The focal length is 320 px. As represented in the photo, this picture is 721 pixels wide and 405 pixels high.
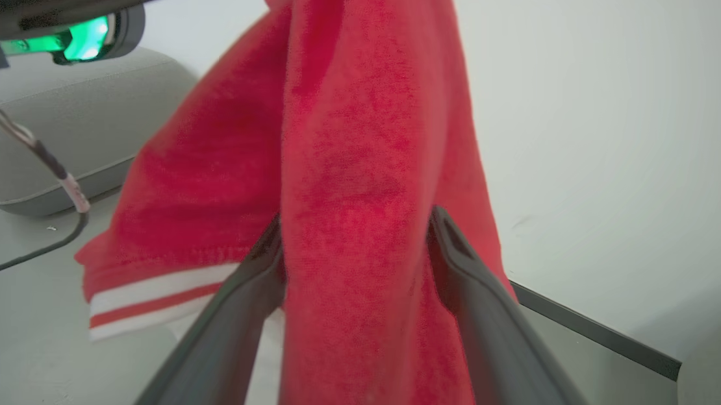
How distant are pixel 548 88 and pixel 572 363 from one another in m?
0.486

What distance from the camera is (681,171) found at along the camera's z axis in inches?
15.51

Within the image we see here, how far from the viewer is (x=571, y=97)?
429 mm

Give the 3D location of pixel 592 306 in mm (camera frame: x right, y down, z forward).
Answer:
(384, 172, 542)

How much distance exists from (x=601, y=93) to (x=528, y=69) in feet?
0.306

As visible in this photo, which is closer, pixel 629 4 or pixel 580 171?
pixel 629 4

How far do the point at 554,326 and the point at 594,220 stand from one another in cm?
23.8

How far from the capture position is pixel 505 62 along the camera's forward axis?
45.7 centimetres

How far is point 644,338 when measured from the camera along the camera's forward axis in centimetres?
51.3

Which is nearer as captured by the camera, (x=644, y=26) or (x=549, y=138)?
(x=644, y=26)

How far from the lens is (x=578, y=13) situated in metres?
0.386

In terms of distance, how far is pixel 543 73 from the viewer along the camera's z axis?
43.7cm

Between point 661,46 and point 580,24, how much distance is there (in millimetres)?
88

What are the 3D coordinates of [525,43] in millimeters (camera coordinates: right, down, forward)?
(218, -212, 433)

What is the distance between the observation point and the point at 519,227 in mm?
559

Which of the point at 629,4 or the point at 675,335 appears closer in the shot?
the point at 629,4

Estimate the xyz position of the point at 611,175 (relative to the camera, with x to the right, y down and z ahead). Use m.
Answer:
(0.337, -0.036, 0.442)

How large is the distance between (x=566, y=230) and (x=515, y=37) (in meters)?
0.297

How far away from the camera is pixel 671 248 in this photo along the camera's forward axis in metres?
0.436

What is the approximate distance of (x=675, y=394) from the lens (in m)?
0.513

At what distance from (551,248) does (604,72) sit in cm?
27.4
